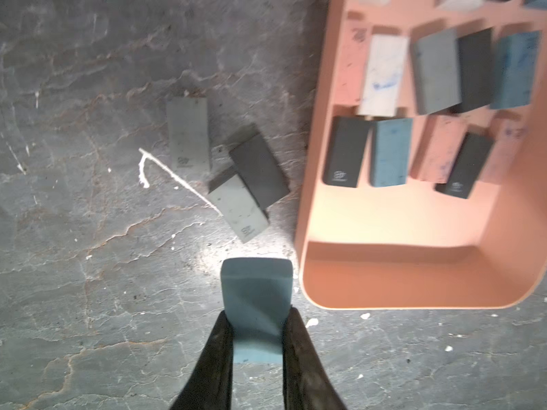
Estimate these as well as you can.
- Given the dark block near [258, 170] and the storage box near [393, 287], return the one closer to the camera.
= dark block
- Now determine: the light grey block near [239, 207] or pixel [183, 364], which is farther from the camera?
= pixel [183, 364]
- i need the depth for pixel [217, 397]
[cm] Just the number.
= 6.3
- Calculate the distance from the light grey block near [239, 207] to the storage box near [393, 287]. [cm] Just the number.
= 12.7
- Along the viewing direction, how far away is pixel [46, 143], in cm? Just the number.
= 13.4
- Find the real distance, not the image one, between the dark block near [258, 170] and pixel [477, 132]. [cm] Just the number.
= 16.6
